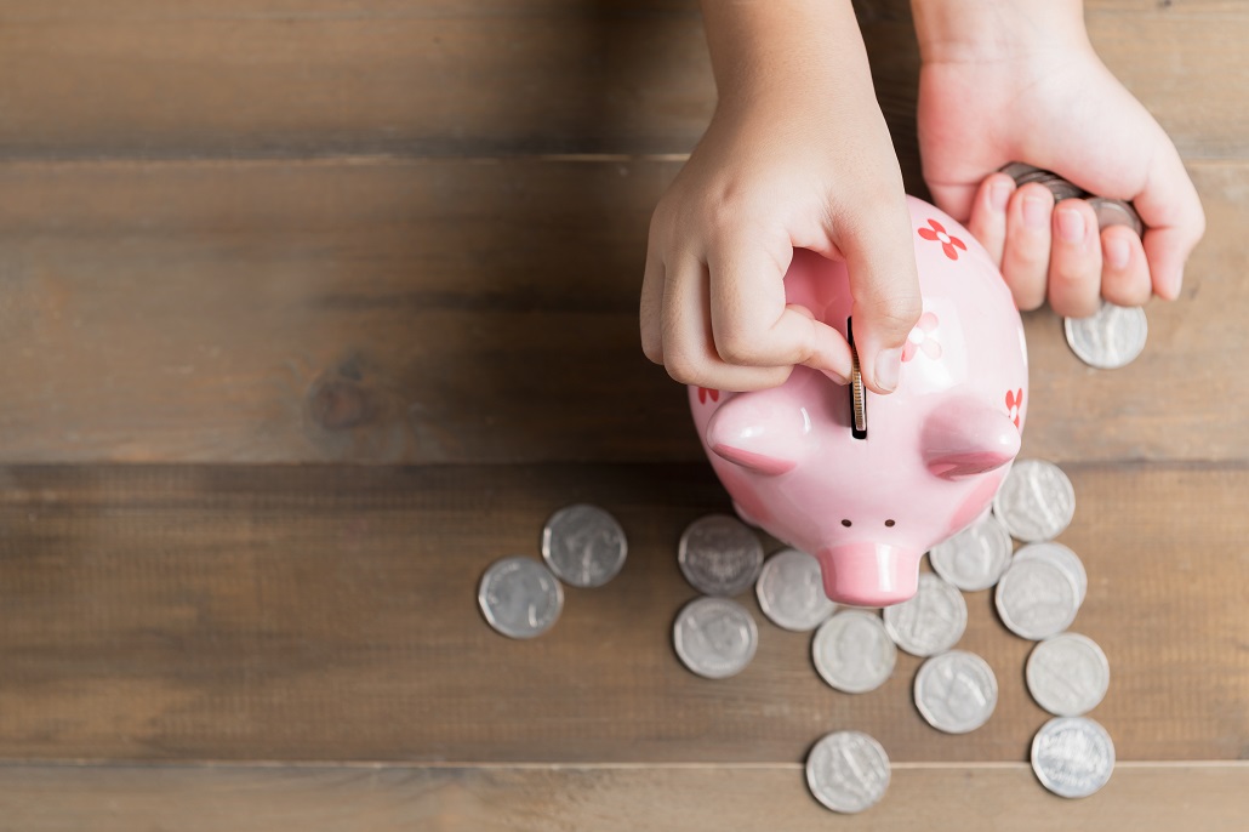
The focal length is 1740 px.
object width the coin slot ... 0.4 centimeters.
the silver coin at (x=519, y=597) real width ... 2.3 centimeters.
object width the pink piggy bank ... 8.4 centimeters.
width across the scattered coin at (x=847, y=771) ... 2.3 centimeters.
the coin slot span ... 2.8 centimeters.
range the pink piggy bank at (x=904, y=433) to the scattered coin at (x=847, y=771) ... 12.9 centimeters.
depth of the coin slot ... 40.6 centimeters.
